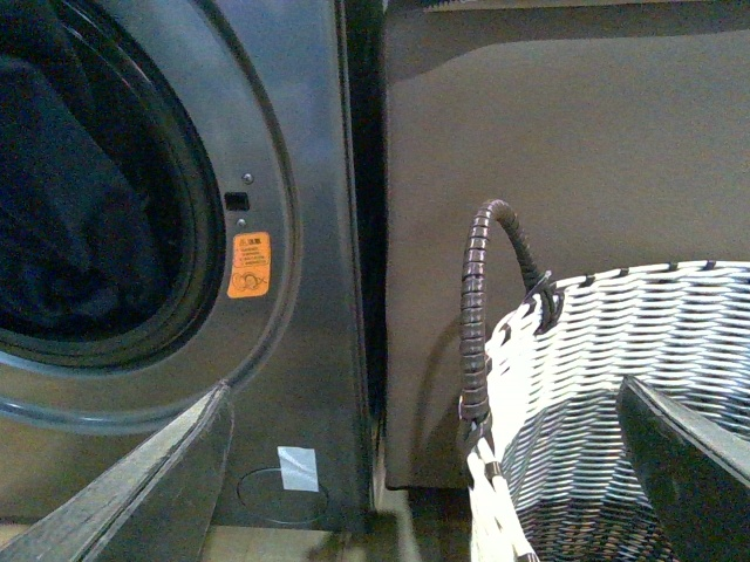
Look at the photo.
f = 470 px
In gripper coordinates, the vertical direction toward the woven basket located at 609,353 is down.
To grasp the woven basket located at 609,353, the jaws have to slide right.
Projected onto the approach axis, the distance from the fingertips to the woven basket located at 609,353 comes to 22 centimetres.
